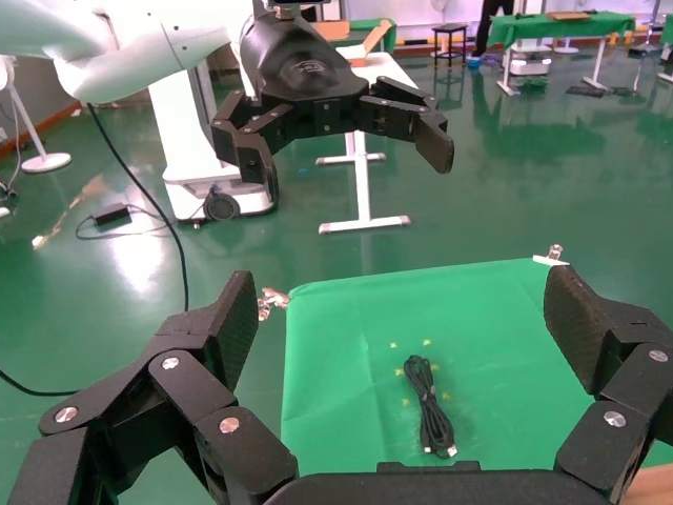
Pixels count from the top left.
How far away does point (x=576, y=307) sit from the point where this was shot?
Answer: approx. 12.3cm
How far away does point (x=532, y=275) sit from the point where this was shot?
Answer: approx. 96.6cm
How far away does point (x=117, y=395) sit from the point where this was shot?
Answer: approx. 9.5cm
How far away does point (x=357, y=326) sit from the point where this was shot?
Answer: approx. 87.5cm
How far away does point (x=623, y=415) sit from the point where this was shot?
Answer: approx. 7.7cm
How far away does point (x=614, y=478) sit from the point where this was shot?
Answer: approx. 6.5cm
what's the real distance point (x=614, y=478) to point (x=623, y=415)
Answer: approx. 1.6cm
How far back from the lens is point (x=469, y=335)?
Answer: approx. 82.9cm
